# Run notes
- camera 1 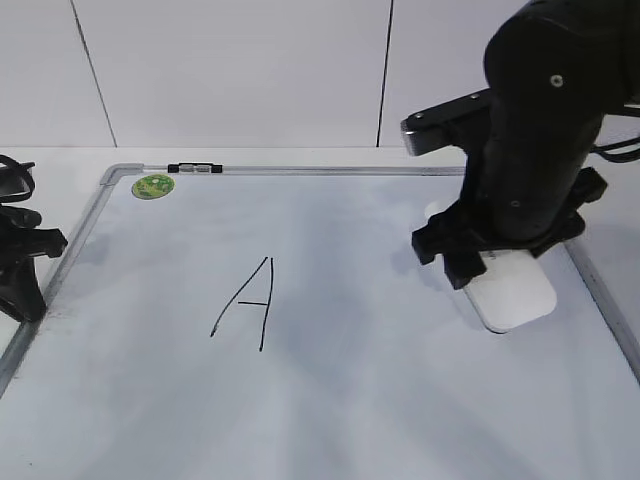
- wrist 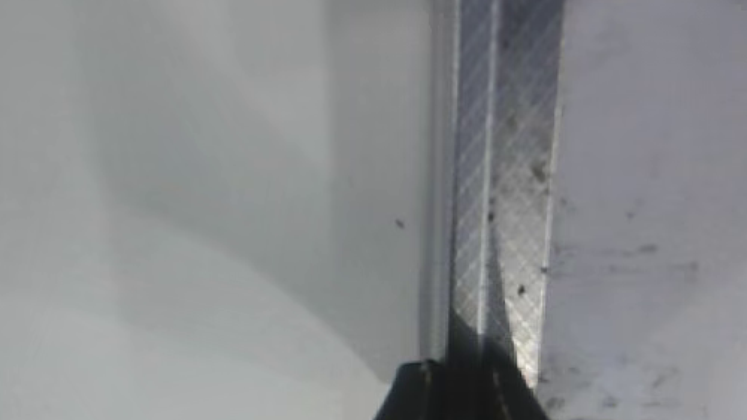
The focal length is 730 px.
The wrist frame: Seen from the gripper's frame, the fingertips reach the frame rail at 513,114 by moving 0.4 inches right, 1.8 inches up and 0.8 inches forward.
